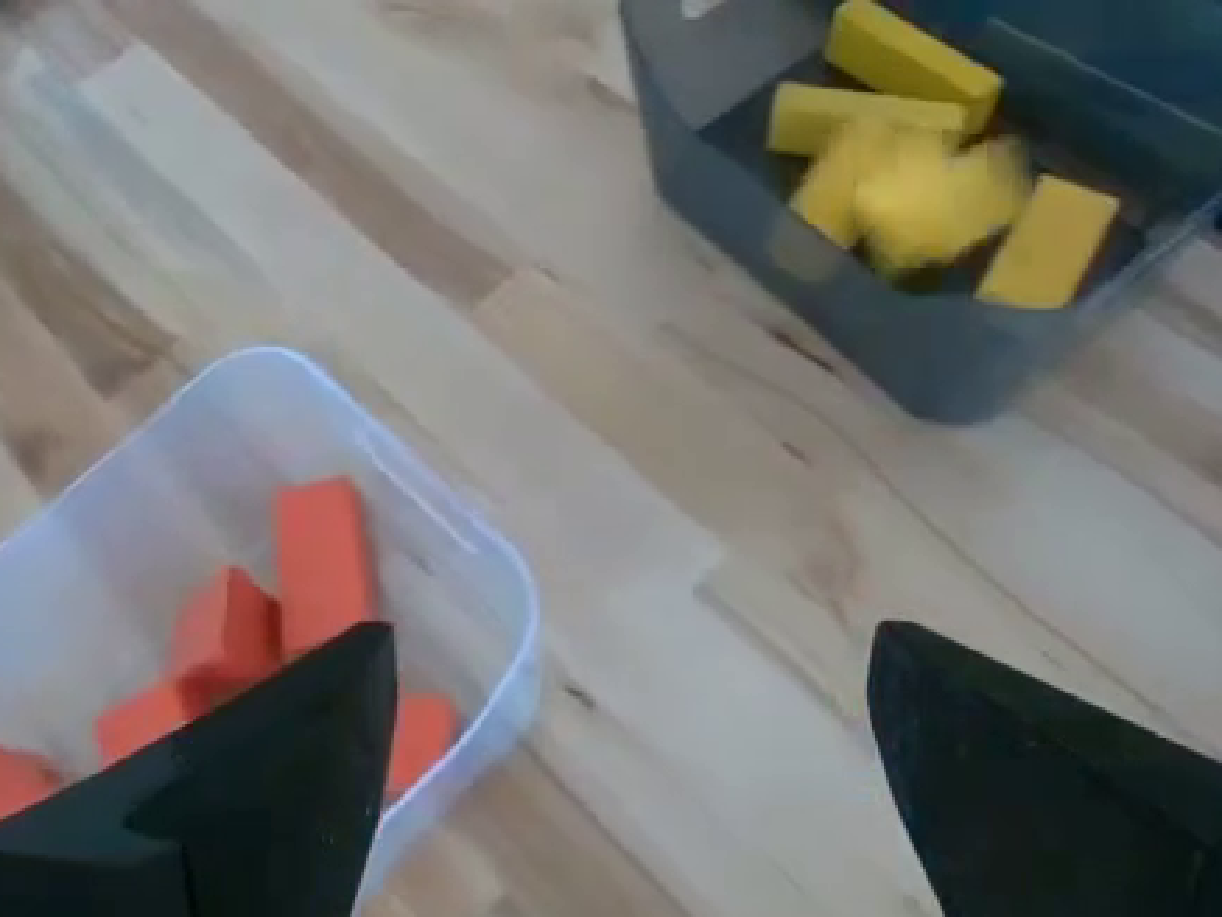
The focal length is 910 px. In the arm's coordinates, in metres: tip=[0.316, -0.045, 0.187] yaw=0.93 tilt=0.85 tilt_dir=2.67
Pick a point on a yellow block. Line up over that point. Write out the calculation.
Yellow block: pixel (1047, 253)
Going straight down, the gripper lands at: (703, 853)
Offset right in the picture ≈ 0.140 m
Offset up in the picture ≈ 0.203 m
Picture right, in the arm's axes = (cos(yaw), sin(yaw)) = (cos(0.93), sin(0.93)) = (0.598, 0.802)
Picture up, in the arm's axes = (-sin(yaw), cos(yaw)) = (-0.802, 0.598)
Move = offset right × picture right + offset up × picture up = 0.140 × (0.598, 0.802) + 0.203 × (-0.802, 0.598) = (-0.079, 0.234) m
New position = tip + move = (0.316, -0.045) + (-0.079, 0.234) = (0.237, 0.189) m
Distance to move = √((-0.079)² + 0.234²) = 0.247 m
Already lined up (within 0.02 m)? 0.247 ≥ 0.02, so no
